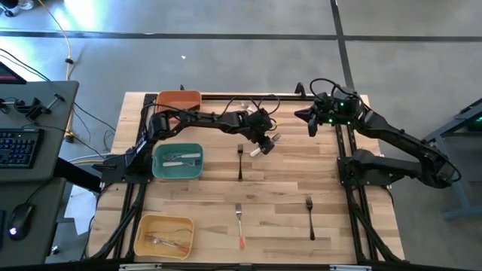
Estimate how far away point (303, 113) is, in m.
0.868
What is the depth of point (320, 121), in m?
0.837
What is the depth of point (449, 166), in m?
0.688
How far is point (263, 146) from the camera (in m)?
0.951
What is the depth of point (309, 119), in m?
0.804
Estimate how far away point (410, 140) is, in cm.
69.4
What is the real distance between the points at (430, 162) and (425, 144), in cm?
5.2
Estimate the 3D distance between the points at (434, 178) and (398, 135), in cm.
14.9
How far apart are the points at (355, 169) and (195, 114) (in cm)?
63.8
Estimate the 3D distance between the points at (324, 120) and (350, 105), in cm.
10.9
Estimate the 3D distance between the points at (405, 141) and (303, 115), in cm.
32.1
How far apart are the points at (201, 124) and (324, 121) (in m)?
0.420
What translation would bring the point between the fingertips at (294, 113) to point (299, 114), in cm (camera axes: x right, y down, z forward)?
1.2, 0.7, -2.0
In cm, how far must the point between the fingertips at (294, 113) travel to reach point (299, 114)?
2.5
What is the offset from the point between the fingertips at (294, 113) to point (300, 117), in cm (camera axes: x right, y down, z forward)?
1.6, 1.5, -1.4
